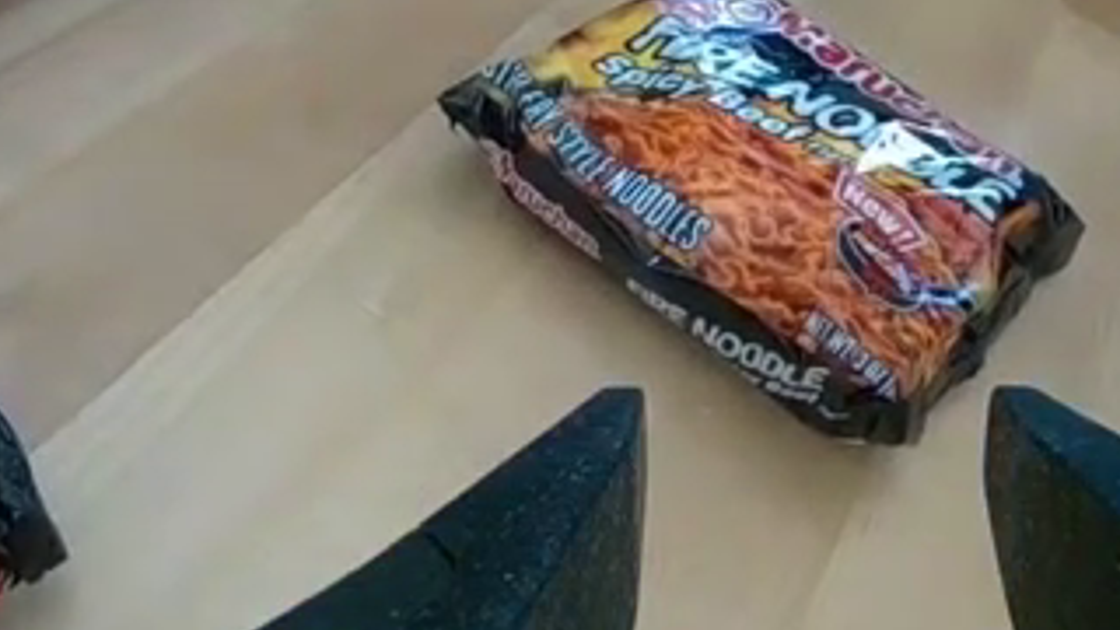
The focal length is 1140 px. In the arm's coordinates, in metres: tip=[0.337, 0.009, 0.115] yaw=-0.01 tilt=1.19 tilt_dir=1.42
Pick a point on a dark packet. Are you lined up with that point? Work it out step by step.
Dark packet: pixel (768, 197)
Spot straight below the gripper: below the image
Gap right in the image ≈ 0.032 m
Gap up in the image ≈ 0.130 m
Image right, in the arm's axes = (cos(yaw), sin(yaw)) = (cos(-0.01), sin(-0.01)) = (1.000, -0.010)
Image up, in the arm's axes = (-sin(yaw), cos(yaw)) = (0.010, 1.000)
Move = gap right * image right + gap up * image up = 0.032 * (1.000, -0.010) + 0.130 * (0.010, 1.000) = (0.033, 0.130) m
New position = tip + move = (0.337, 0.009) + (0.033, 0.130) = (0.370, 0.139) m
Distance to move = sqrt(0.033^2 + 0.130^2) = 0.134 m
Lined up (within 0.02 m)? 0.134 >= 0.02, so no
